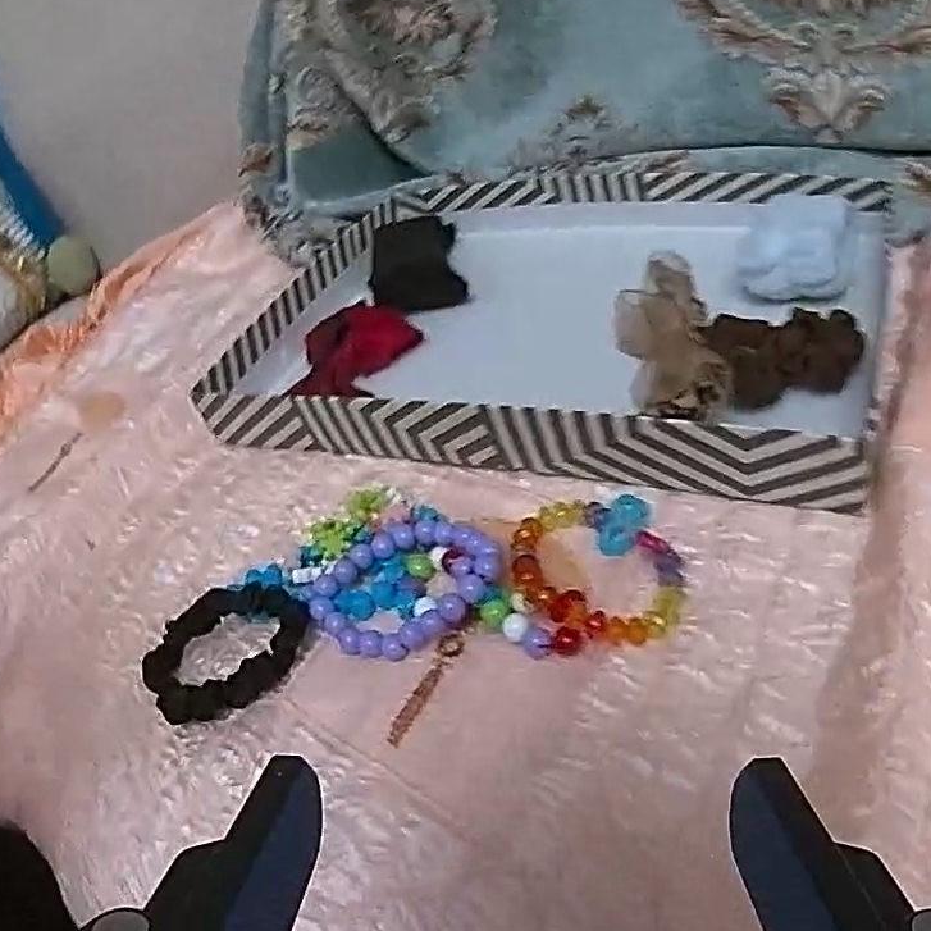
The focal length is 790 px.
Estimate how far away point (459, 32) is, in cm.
48.2
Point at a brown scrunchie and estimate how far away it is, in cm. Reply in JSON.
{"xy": [799, 350], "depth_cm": 29.9}
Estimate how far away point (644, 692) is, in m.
0.24
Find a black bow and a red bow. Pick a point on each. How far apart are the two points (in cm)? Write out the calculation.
Black bow: pixel (418, 263), depth: about 42.9 cm
Red bow: pixel (360, 346), depth: about 40.5 cm
Difference across the image: about 6.3 cm
Depth difference = 42.9 - 40.5 = 2.4 cm
Total distance = sqrt(difference across the image^2 + depth difference^2) = sqrt(6.3^2 + 2.4^2) = 6.7 cm
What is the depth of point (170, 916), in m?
0.08
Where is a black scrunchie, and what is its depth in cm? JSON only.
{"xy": [226, 653], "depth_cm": 29.8}
